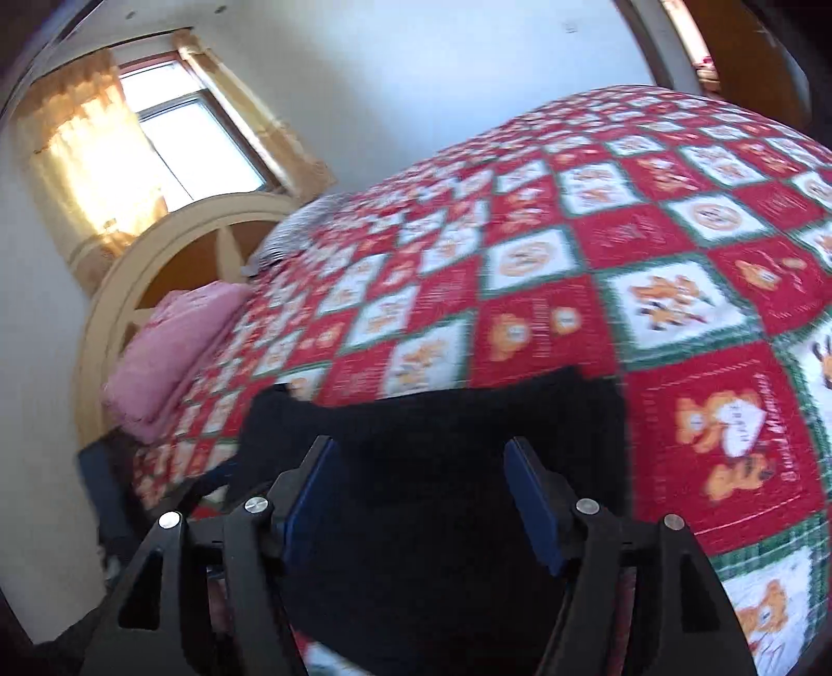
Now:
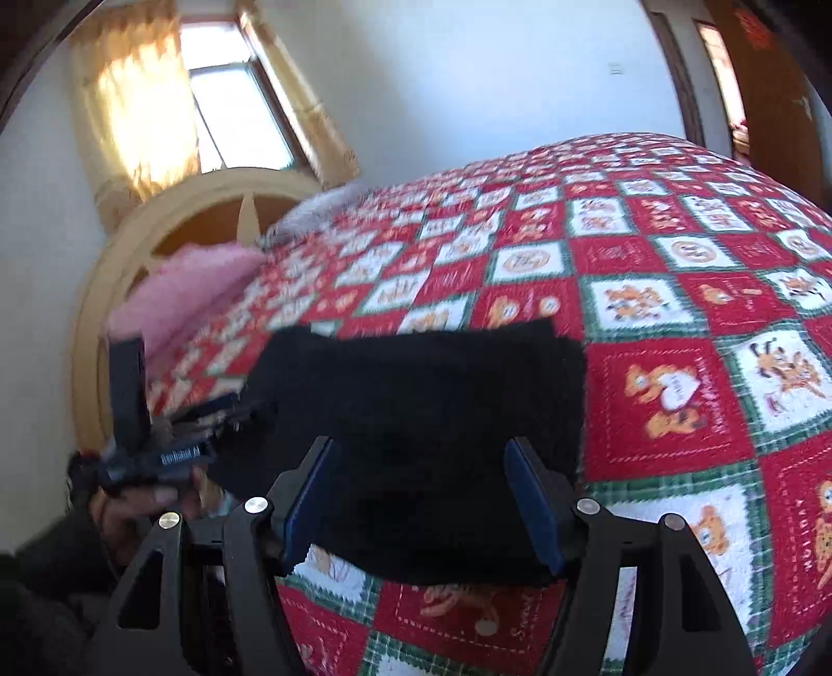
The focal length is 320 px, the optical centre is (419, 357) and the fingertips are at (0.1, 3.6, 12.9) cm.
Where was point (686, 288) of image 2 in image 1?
[723, 270]
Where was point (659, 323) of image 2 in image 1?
[707, 330]
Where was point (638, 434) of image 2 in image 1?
[698, 500]
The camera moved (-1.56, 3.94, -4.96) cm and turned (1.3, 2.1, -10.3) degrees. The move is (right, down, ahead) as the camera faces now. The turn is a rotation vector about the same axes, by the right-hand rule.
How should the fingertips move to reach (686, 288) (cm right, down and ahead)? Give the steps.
Same point in image 1: (723, 270)
Lens distortion: too large to triangulate
Depth ≈ 19.3 cm
Right of the camera ≈ 22.4 cm
Down from the camera ≈ -5.8 cm
Offset = (right, down, depth) - fingertips = (22.4, -5.8, 19.3) - (0.1, 3.6, 12.9) = (22.3, -9.4, 6.4) cm
Between the fingers? no
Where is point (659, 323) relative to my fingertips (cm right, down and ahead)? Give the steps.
Same point in image 1: (707, 330)
Lens distortion: too large to triangulate
Depth ≈ 17.8 cm
Right of the camera ≈ 17.0 cm
Down from the camera ≈ -2.4 cm
Offset = (right, down, depth) - fingertips = (17.0, -2.4, 17.8) - (0.1, 3.6, 12.9) = (16.9, -6.0, 4.9) cm
Between the fingers? no
